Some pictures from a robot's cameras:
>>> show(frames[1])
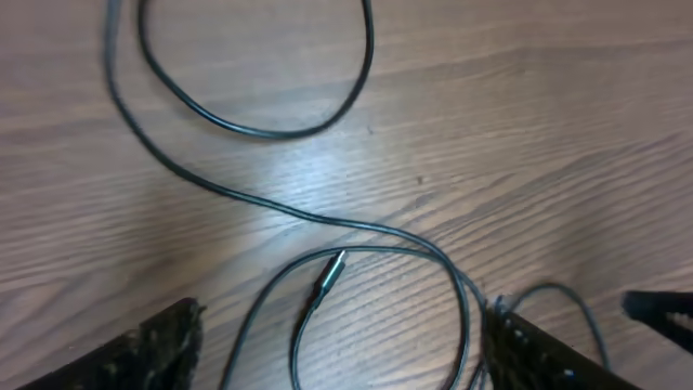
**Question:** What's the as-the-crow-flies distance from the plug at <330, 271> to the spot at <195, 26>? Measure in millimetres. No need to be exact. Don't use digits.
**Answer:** One hundred eighty-four millimetres

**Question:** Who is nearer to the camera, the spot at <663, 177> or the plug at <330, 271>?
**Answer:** The plug at <330, 271>

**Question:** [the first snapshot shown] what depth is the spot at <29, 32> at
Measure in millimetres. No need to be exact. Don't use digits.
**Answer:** Two hundred four millimetres

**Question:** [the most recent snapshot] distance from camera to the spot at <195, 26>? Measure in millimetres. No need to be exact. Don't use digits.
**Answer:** Two hundred twenty-seven millimetres

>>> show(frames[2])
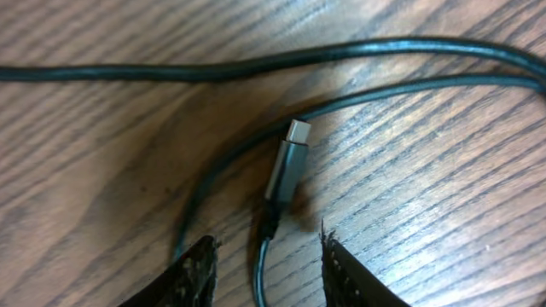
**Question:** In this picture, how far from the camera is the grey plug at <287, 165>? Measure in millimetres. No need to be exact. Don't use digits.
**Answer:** Ninety-three millimetres

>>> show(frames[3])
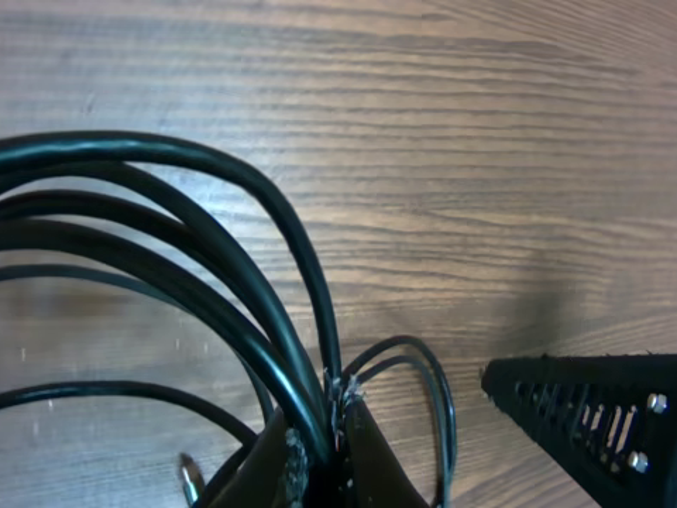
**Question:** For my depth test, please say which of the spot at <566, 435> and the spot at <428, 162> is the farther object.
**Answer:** The spot at <428, 162>

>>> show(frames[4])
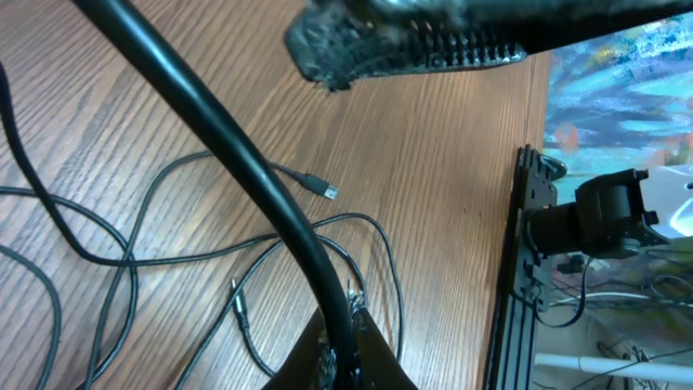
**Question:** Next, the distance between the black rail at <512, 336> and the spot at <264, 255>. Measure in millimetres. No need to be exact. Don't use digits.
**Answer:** Three hundred sixteen millimetres

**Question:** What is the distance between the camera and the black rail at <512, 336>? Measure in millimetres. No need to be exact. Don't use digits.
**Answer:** Four hundred twenty-three millimetres

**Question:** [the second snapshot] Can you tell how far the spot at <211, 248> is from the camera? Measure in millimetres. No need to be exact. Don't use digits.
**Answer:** Eighty-seven millimetres

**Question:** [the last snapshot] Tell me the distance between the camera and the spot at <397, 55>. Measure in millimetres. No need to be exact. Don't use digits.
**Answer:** One hundred three millimetres

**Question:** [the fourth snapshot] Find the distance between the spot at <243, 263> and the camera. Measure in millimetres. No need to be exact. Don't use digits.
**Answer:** Three hundred eight millimetres

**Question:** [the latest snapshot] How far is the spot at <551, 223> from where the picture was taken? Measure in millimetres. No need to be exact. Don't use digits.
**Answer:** Four hundred forty-one millimetres

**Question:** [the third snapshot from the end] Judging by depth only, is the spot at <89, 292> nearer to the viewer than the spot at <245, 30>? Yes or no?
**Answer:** No

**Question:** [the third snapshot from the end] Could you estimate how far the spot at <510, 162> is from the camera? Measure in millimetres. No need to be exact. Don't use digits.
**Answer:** Ninety-eight millimetres

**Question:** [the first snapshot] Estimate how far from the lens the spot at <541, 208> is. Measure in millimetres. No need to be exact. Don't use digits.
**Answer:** Two hundred ninety millimetres

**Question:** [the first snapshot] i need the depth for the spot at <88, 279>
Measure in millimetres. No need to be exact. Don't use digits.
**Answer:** Two hundred six millimetres

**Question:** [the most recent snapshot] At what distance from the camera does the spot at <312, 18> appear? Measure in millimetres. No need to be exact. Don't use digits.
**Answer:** Ninety-seven millimetres

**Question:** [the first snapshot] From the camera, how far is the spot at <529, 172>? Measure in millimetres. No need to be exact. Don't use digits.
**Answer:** Two hundred eighty-eight millimetres

